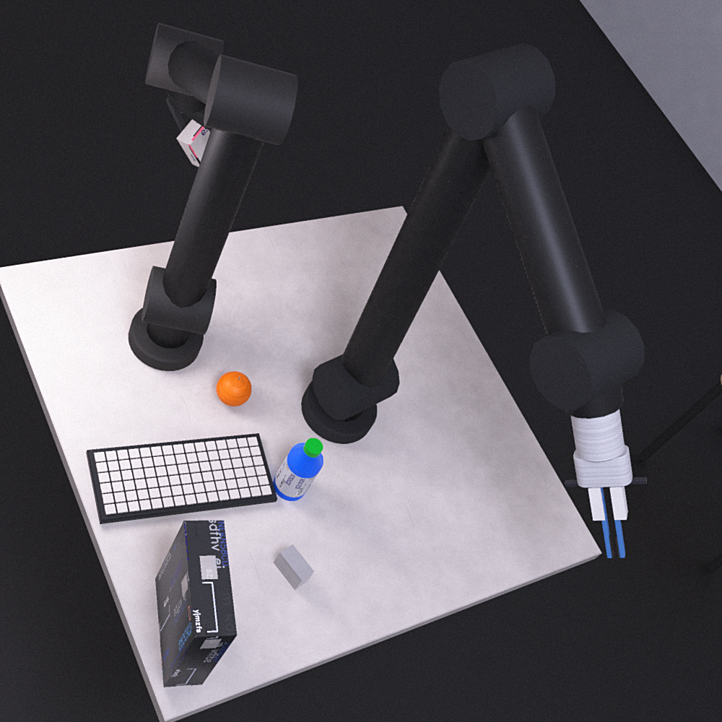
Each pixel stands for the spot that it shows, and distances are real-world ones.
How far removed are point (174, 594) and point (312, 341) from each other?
651mm

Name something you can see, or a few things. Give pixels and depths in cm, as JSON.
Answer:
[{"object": "block", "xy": [293, 567], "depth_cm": 180.7}, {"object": "bottle", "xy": [299, 470], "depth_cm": 184.0}]

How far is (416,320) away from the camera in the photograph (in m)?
2.248

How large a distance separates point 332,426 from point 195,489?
282 millimetres

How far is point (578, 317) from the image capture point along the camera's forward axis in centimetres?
146.0

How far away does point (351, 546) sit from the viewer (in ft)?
6.272

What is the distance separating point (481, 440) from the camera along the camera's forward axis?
2.136 meters

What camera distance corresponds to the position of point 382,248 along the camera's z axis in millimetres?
2327

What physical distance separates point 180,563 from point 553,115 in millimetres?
3057

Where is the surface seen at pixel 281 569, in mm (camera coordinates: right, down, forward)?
(-130, 342, 1833)

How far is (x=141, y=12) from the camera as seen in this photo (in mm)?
3759

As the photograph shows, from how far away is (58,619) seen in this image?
8.335 feet

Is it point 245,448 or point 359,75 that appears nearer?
point 245,448

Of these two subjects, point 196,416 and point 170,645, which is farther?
point 196,416

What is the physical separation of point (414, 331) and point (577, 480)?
0.724 metres

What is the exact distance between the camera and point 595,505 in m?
1.583

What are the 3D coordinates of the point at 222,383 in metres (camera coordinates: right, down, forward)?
(-0.243, 0.040, 1.949)
